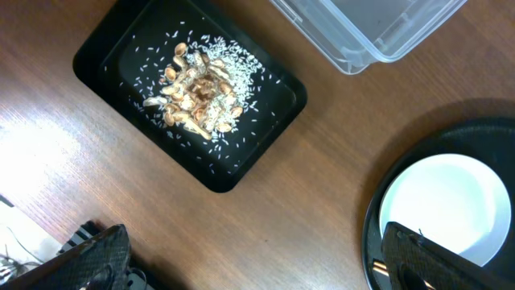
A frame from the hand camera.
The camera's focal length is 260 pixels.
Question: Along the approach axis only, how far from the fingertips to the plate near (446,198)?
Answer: For the fingertips to be even with the plate near (446,198), the arm must advance 0.241 m.

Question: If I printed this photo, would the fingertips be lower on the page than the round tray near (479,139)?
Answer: Yes.

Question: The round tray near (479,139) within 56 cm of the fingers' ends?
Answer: yes

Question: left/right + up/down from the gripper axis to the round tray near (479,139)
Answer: The alignment correction needed for the round tray near (479,139) in the tool frame is 0.323 m to the right and 0.085 m down.

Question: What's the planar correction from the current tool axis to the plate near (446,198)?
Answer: In gripper coordinates, pointing the fingers straight at the plate near (446,198) calls for a shift of 0.279 m to the right and 0.167 m down.

